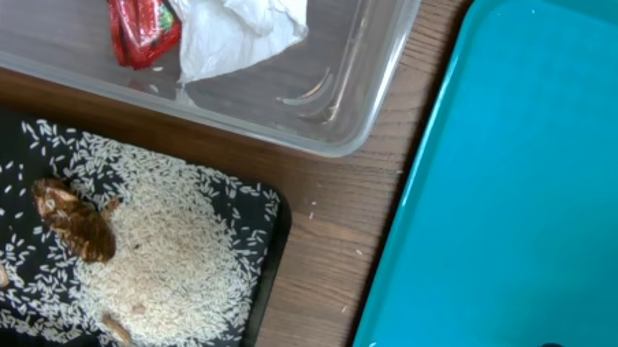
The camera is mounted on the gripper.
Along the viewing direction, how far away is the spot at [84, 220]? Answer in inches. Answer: 12.2 inches.
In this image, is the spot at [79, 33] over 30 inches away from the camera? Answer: no
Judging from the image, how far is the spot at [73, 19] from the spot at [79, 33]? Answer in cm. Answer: Roughly 1.0 centimeters in a straight line.
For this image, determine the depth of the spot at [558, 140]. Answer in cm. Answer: About 32.2 centimeters.
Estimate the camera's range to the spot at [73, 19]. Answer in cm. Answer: About 30.9 centimeters.
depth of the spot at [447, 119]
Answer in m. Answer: 0.320 meters.
